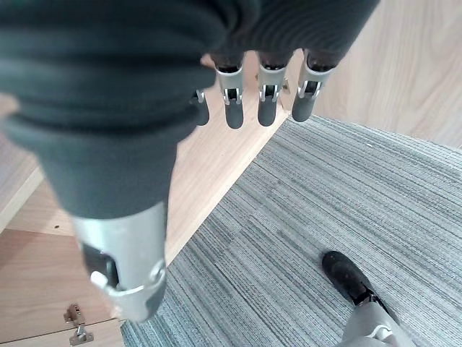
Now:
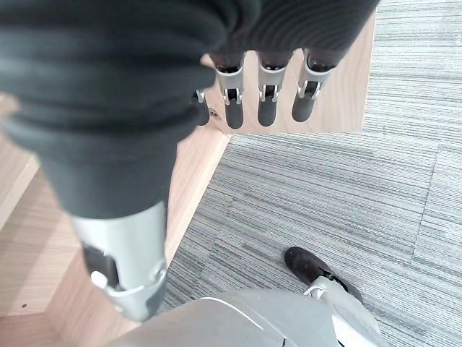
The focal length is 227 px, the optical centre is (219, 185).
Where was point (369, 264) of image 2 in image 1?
[418, 295]
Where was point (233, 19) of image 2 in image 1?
on the gripper
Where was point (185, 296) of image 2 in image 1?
[209, 261]
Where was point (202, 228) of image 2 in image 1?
[238, 202]
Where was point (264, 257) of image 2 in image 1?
[299, 251]
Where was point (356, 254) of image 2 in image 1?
[406, 280]
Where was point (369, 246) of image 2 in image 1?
[424, 276]
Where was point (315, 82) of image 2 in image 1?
on the gripper
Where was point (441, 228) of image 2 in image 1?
out of view
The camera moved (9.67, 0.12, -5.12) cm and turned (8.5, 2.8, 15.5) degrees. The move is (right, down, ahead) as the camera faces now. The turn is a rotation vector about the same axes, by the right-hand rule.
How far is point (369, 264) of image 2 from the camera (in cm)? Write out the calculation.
Same point in image 1: (418, 295)
Lens distortion: small
Without the rotation = (418, 295) rotated by (-8.5, -2.8, -15.5) degrees = (438, 274)
Parallax in x = 438 - 369 = 69 px
Pixels from centre = 438 - 219 = 219 px
Depth = (focal length * move right - pixels from centre * move ahead) / parallax = (227 * 9.67 - 219 * (-5.12)) / 69 = (2195.09 - (-1121.28)) / 69 = 3316.37 / 69 = 48.1 cm
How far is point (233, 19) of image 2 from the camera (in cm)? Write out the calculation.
Same point in image 1: it moves with the camera, so can't triangulate
Depth: about 6.1 cm
